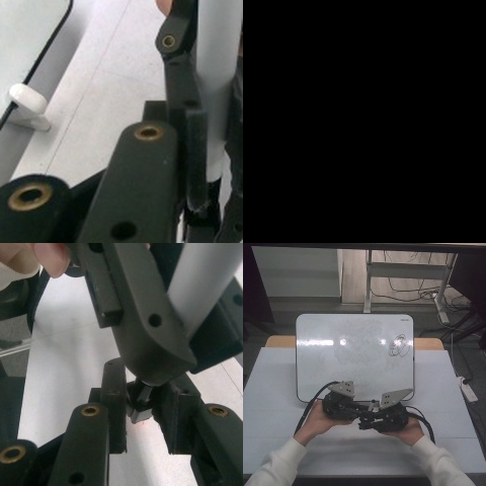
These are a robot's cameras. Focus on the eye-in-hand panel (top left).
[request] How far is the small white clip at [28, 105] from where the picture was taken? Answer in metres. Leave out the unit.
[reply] 0.216
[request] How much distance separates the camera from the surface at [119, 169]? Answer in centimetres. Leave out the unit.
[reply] 6.6
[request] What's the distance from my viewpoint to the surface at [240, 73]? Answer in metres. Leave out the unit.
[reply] 0.089
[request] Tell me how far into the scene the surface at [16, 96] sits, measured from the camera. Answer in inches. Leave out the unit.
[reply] 8.4
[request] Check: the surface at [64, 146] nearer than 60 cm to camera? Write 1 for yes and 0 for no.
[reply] 1
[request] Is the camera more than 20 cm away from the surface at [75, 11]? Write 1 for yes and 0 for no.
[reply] 1
